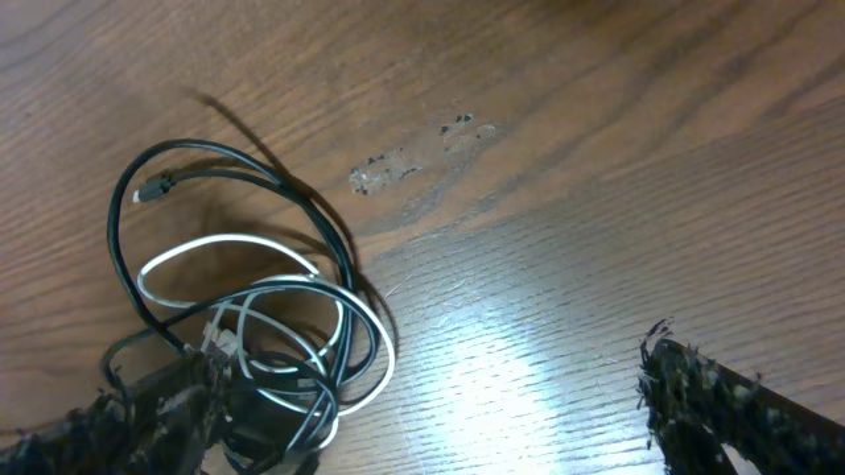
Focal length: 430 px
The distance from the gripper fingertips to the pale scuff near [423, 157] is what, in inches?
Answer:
5.8 inches
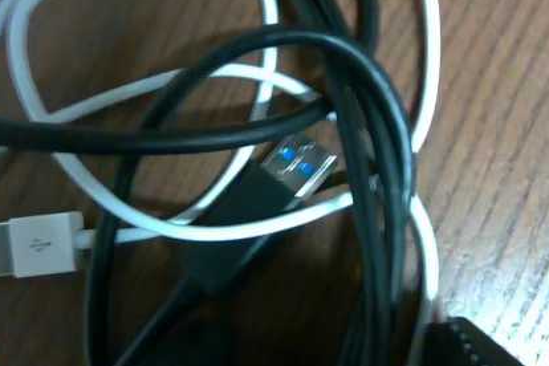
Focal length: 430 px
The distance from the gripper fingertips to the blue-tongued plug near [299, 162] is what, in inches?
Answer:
1.6 inches
